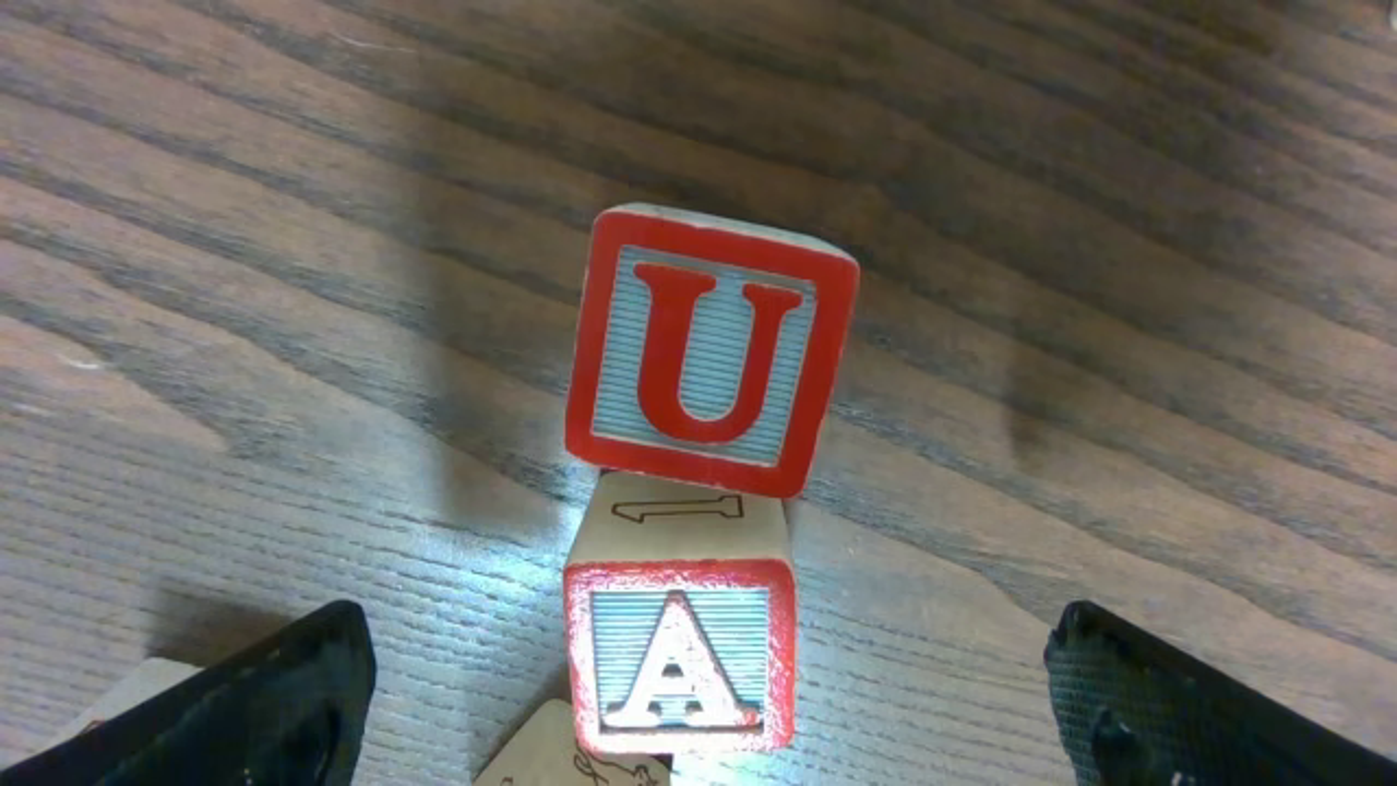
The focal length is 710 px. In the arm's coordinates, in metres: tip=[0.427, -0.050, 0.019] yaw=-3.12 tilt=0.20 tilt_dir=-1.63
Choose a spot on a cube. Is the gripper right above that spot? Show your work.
Cube: at (679, 658)
Spot straight below the gripper: (697, 644)
Offset right in the picture ≈ -0.002 m
Offset up in the picture ≈ 0.000 m
Picture right, in the arm's axes = (cos(yaw), sin(yaw)) = (cos(-3.12), sin(-3.12)) = (-1.000, -0.022)
Picture up, in the arm's axes = (-sin(yaw), cos(yaw)) = (0.022, -1.000)
Move = offset right × picture right + offset up × picture up = -0.002 × (-1.000, -0.022) + 0.000 × (0.022, -1.000) = (0.002, 0.000) m
New position = tip + move = (0.427, -0.050) + (0.002, 0.000) = (0.429, -0.050) m
Distance to move = √(0.002² + 0.000²) = 0.002 m
Lined up (within 0.02 m)? 0.002 < 0.02, so yes
